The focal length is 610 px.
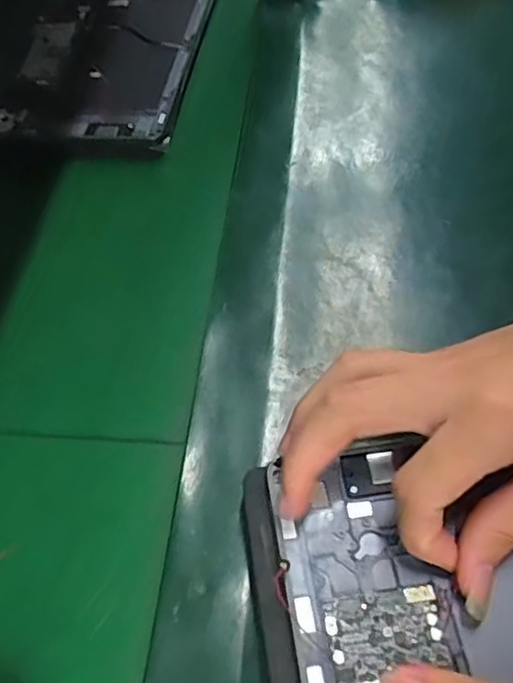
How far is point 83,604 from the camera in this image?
28.9 cm

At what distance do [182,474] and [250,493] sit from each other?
4.3 centimetres

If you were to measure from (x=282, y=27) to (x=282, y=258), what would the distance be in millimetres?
247

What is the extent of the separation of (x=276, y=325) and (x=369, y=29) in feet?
1.006

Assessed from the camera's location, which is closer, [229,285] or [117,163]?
[229,285]

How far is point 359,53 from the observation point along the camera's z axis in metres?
0.494

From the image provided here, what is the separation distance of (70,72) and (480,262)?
360 mm

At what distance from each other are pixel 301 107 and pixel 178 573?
0.350 metres

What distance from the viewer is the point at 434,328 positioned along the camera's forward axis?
13.94 inches

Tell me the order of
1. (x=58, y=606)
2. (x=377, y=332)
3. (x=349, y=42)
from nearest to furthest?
(x=58, y=606) < (x=377, y=332) < (x=349, y=42)

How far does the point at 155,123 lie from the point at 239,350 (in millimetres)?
214

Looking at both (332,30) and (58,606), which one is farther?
(332,30)

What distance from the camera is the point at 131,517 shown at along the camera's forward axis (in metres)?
0.312

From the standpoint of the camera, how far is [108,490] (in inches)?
12.47

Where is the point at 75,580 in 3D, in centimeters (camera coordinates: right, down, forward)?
(-8.8, 11.6, 29.5)

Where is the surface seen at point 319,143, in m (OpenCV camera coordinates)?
(0.046, -0.146, 0.443)

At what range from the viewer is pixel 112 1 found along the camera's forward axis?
1.806ft

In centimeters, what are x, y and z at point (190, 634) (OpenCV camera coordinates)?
(-2.8, 12.6, 26.2)

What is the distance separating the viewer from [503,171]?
0.423 meters

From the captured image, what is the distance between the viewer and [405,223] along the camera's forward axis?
15.81 inches

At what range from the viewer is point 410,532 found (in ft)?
0.779

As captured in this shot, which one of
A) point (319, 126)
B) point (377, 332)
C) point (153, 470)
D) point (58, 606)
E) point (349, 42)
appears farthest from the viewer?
point (349, 42)
